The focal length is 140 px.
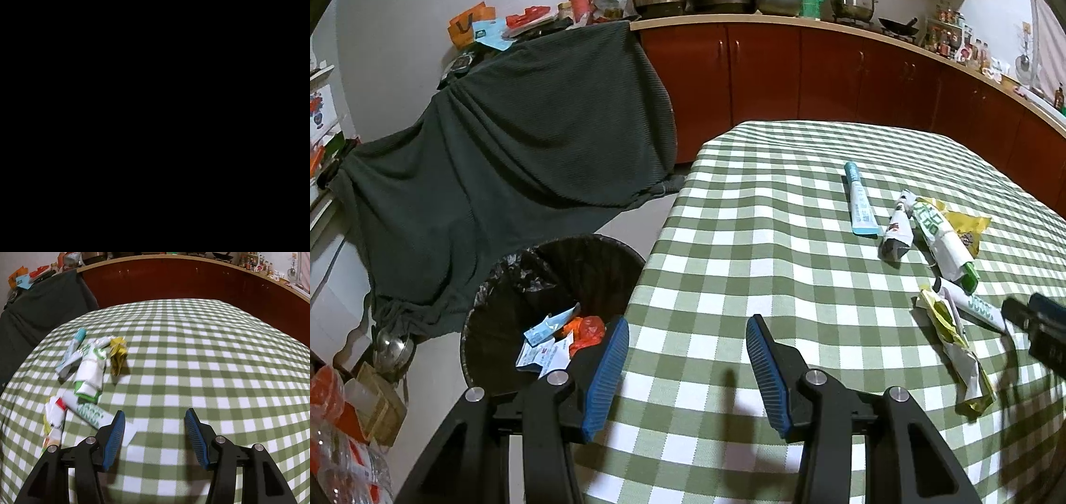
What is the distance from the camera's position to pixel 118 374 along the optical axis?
0.17 m

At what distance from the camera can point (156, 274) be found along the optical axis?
99.4 cm

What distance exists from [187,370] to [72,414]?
5.84 inches

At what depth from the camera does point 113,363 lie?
15.4cm

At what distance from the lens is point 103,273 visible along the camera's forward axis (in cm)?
86.7

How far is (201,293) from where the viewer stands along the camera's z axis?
1194 millimetres

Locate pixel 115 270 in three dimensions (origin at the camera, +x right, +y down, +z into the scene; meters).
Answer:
(-0.337, -0.906, 0.882)

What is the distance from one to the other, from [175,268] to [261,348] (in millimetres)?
1225

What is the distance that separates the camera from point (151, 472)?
0.10 m

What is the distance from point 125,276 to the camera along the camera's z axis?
37.20 inches

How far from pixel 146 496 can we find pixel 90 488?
66mm

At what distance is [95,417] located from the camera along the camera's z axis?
0.12 metres

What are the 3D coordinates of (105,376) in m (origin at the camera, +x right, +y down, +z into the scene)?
(-0.063, -0.002, 0.170)

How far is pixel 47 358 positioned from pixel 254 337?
16.40 inches

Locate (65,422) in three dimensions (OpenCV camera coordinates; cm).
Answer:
(-10.0, 5.0, 12.6)

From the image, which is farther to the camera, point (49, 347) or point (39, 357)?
point (49, 347)

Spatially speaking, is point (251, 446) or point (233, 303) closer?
point (251, 446)

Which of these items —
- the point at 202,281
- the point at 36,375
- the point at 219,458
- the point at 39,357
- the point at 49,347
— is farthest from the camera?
the point at 202,281

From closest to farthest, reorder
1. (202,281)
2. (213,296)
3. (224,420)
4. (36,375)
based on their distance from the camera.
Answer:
(224,420), (36,375), (202,281), (213,296)

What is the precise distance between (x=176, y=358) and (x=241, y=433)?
126mm

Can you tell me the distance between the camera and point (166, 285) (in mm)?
1087

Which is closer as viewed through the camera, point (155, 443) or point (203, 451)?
point (203, 451)

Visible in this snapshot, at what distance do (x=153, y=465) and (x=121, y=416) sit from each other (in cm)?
5.1
